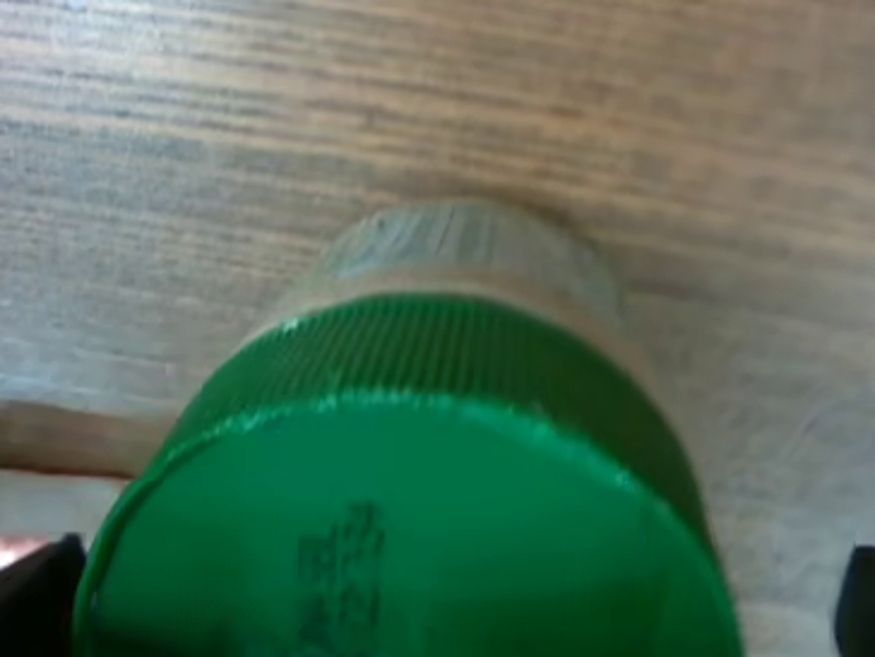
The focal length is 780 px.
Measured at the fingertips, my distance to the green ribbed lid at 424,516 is 24 millimetres.
